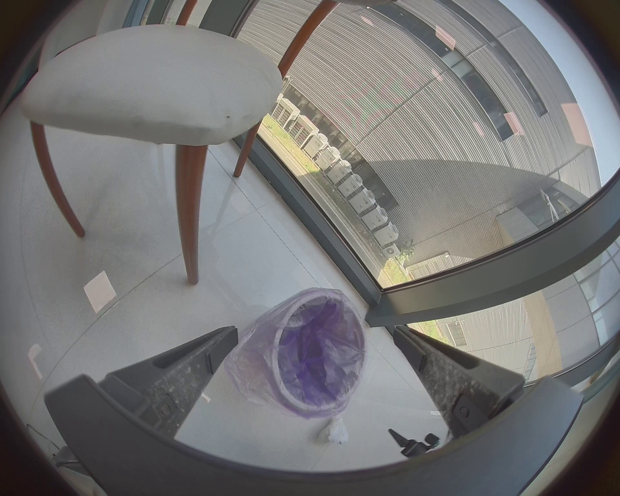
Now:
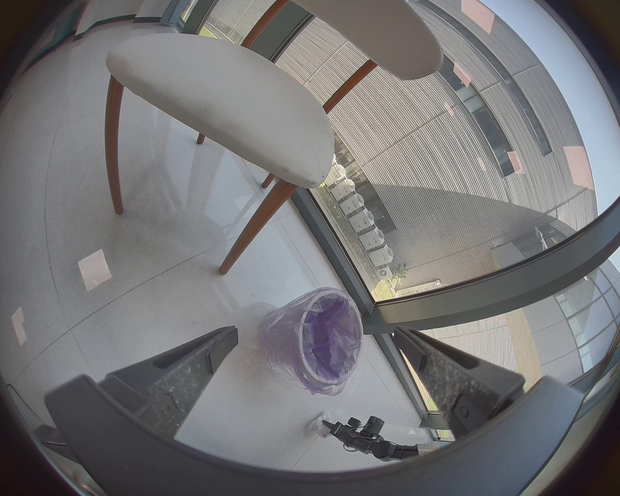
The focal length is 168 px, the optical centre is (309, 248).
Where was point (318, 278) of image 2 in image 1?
[312, 272]
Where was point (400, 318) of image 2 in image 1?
[410, 307]
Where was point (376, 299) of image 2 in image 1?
[383, 285]
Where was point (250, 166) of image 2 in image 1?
[218, 157]
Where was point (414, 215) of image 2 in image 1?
[417, 184]
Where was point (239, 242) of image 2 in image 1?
[184, 249]
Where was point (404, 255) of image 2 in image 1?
[410, 230]
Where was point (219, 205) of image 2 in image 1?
hidden
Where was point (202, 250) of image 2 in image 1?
[170, 260]
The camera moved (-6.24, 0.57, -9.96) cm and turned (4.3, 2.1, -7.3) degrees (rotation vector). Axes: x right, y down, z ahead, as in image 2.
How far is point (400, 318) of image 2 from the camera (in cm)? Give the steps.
In image 1: (410, 307)
Lens distortion: too large to triangulate
Depth by eye ≈ 62.3 cm
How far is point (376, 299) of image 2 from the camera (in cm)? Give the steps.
In image 1: (383, 285)
Lens distortion: small
Corrected for the turn = (383, 285) rotated by (-4.3, -2.1, 7.3) degrees = (371, 307)
Disparity in y = 307 − 299 = 8 px, too small to triangulate
Depth by eye ≈ 84.3 cm
